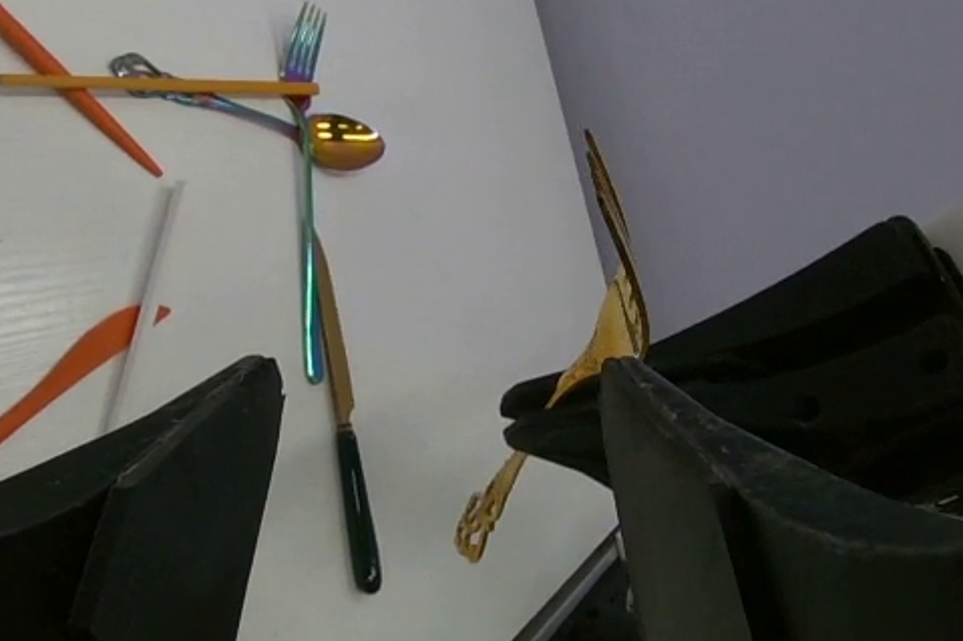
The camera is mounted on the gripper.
If the thin white stick located at (171, 195) and the gold spoon located at (346, 143) traded places in a tray, with the thin white stick located at (171, 195) moving to where the gold spoon located at (346, 143) is, which way in the image would the thin white stick located at (171, 195) move, left or right?
right
To push the gold spoon located at (346, 143) toward the thin white stick located at (171, 195), should I put my hand on the left or right side of the gold spoon located at (346, 143), as seen from the camera?
right
If a horizontal line swept down the image from its top edge, which would it touch first, the orange stick located at (109, 336) or the gold spoon located at (346, 143)?
the gold spoon
Should a rope on the orange stick located at (109, 336) be pulled leftwards to centre it in the frame?
no
